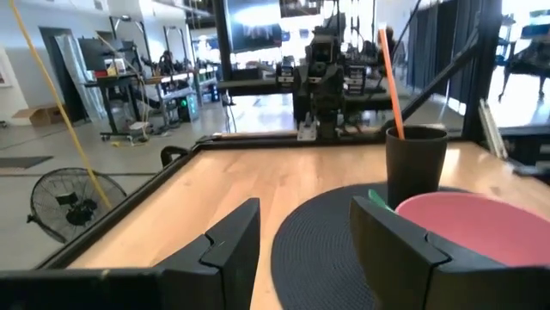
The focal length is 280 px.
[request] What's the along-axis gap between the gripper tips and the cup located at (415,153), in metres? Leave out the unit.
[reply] 0.230
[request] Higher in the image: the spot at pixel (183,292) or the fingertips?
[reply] the fingertips
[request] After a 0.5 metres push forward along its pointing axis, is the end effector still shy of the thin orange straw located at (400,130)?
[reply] no
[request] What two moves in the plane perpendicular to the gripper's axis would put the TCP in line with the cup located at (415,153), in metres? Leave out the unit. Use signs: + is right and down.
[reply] 0.161, 0.058
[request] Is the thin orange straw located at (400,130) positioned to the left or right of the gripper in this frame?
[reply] right
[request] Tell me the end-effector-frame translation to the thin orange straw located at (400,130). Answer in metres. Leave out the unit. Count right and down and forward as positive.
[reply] 0.164, 0.043, 0.290
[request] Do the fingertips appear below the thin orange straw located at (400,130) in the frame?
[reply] yes
